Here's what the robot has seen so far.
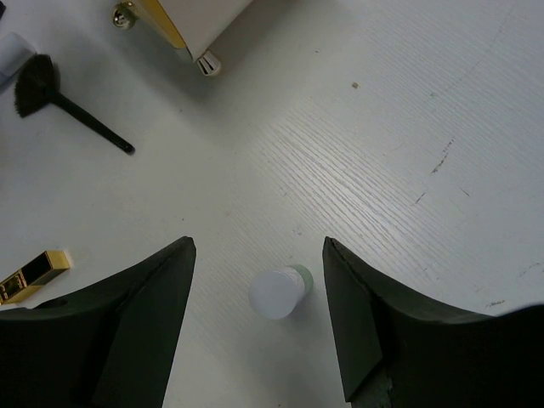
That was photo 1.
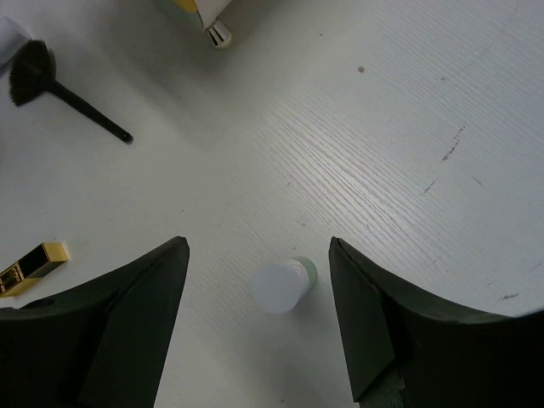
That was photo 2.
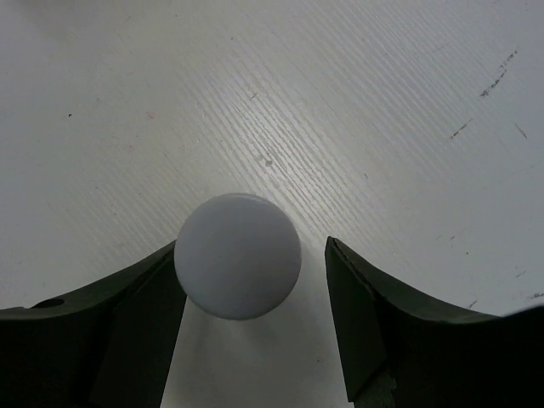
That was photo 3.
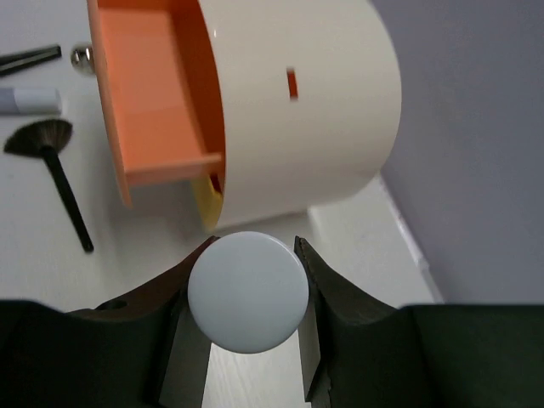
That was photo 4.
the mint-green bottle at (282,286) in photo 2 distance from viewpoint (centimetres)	19
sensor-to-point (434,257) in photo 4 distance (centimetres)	51
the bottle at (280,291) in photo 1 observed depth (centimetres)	20
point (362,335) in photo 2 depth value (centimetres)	10
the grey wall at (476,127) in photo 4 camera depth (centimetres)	40
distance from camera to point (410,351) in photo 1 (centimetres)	6
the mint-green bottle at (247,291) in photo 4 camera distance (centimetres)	8
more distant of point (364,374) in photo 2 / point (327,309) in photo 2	point (327,309) in photo 2
